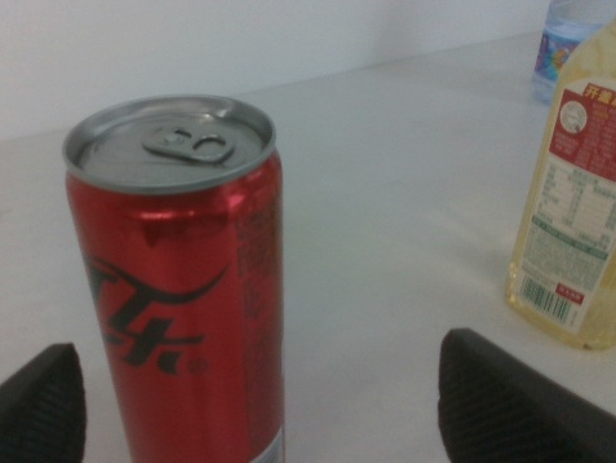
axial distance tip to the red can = 1 inch
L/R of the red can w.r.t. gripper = left
